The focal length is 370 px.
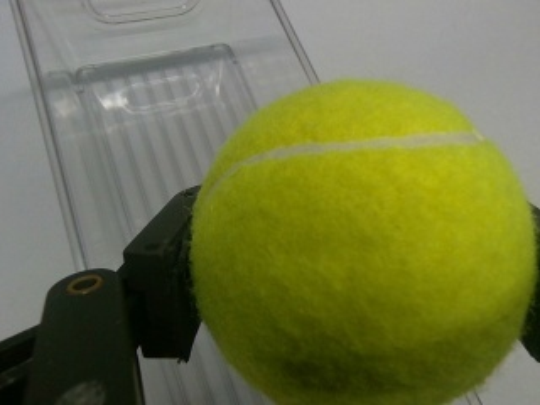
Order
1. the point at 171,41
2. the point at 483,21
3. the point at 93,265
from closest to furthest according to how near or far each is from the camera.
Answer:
the point at 93,265 < the point at 171,41 < the point at 483,21

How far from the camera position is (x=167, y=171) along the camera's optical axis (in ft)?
0.697

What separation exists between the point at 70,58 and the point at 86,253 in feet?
0.404

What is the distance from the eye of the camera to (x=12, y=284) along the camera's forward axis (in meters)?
0.187

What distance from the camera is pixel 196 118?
0.226 meters

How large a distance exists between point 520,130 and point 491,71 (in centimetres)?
5.4

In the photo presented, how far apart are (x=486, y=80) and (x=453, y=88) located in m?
0.035

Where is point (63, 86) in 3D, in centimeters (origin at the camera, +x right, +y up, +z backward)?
(-12.0, 6.7, -22.5)

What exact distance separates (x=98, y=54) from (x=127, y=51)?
17mm

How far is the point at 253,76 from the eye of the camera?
0.242 m

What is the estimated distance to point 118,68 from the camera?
23.3cm

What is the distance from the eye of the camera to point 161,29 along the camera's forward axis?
0.247m

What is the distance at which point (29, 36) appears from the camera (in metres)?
0.235

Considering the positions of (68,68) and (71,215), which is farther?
(68,68)

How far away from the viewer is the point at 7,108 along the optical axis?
0.218 m

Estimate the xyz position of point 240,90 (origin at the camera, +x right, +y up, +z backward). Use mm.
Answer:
(-18, 72, -237)

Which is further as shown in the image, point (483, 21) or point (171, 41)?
point (483, 21)

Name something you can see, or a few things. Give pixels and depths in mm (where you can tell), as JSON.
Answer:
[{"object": "ball", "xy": [363, 245]}, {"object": "tray", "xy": [139, 127], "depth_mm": 220}]
